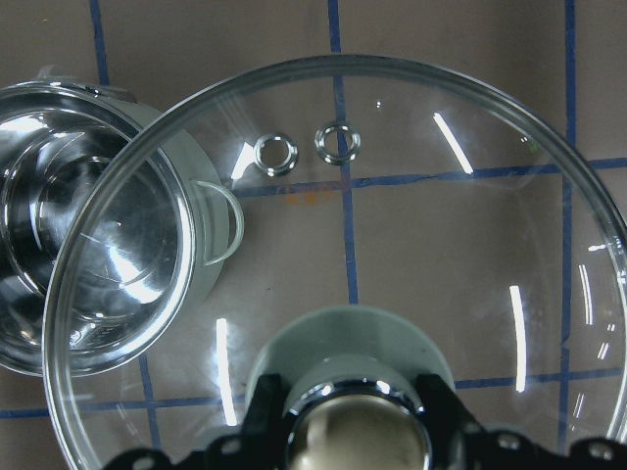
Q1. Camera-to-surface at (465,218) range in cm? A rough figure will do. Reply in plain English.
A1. Looking through the camera, the surface at (465,218) is about 48 cm away.

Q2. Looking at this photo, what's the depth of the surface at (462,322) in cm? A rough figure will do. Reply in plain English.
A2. The distance between the lens and the surface at (462,322) is 50 cm.

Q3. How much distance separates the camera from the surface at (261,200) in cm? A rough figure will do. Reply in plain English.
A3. From the lens, the surface at (261,200) is about 48 cm away.

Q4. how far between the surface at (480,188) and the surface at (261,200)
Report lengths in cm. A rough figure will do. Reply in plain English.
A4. Measured in 3D, the distance from the surface at (480,188) to the surface at (261,200) is 23 cm.

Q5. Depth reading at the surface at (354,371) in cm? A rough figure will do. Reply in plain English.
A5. As far as I can tell, the surface at (354,371) is 13 cm from the camera.

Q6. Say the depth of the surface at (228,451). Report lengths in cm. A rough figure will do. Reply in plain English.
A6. From the viewpoint of this photo, the surface at (228,451) is 11 cm away.

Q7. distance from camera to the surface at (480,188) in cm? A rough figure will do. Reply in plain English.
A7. The range from the camera to the surface at (480,188) is 48 cm.

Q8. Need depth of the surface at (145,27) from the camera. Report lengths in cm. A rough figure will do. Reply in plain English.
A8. The estimated depth of the surface at (145,27) from the camera is 46 cm.

